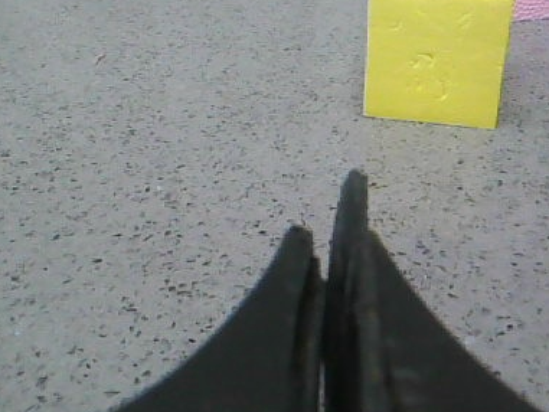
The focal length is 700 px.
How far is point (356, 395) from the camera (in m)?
0.080
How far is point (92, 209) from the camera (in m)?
0.258
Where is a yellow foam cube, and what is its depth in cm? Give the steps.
Position in the image: (441, 10)
Endpoints: (369, 35), (507, 44)
Size in the image = √((507 - 369)² + (44 - 35)²) = 138 px
True size ≈ 5.9 cm
Distance = focal length × true size / size in the image = 700 × 5.9 / 138 = 29.9 cm
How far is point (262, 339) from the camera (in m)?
0.082
